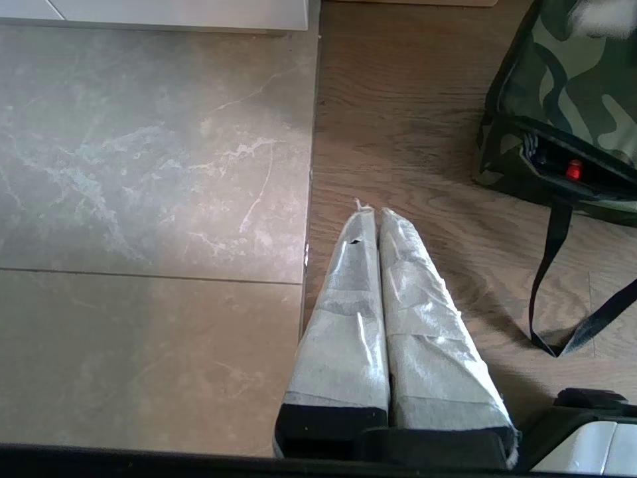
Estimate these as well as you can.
Q: In the actual world, the spot at pixel x=310, y=64 is how far from the spot at pixel x=203, y=230? Answer in centimetres.
A: 33.5 cm.
Q: How far into the scene is the spot at pixel x=203, y=230, counting from the camera? Answer in centimetres.
A: 67.6 cm.
Q: In this image, which is closer: the spot at pixel x=14, y=77 or the spot at pixel x=247, y=342?
A: The spot at pixel x=247, y=342.
Q: In the actual world, the spot at pixel x=0, y=163 is how far from the spot at pixel x=14, y=77? Answer in centimetres.
A: 15.3 cm.
